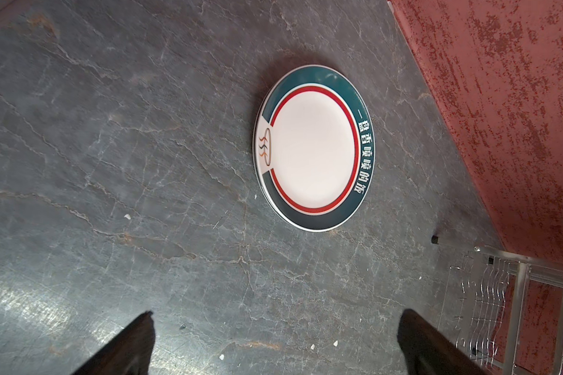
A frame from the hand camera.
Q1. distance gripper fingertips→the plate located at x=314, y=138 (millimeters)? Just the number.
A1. 276

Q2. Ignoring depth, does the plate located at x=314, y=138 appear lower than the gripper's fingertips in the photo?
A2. no

